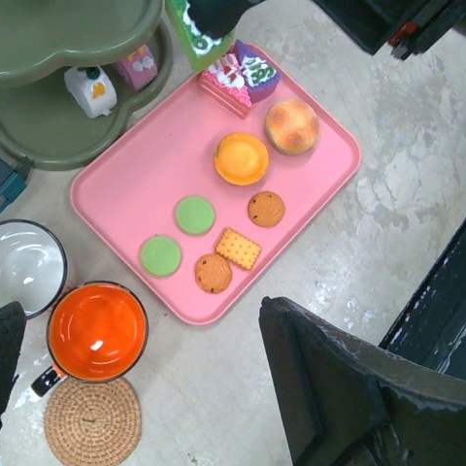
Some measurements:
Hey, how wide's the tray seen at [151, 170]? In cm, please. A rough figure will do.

about 31 centimetres

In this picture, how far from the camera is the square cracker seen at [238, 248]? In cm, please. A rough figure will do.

about 47 centimetres

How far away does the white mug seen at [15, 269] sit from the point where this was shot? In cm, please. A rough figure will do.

about 37 centimetres

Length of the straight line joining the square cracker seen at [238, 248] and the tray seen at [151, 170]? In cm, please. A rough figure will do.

about 13 centimetres

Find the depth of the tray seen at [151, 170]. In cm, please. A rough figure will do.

about 48 centimetres

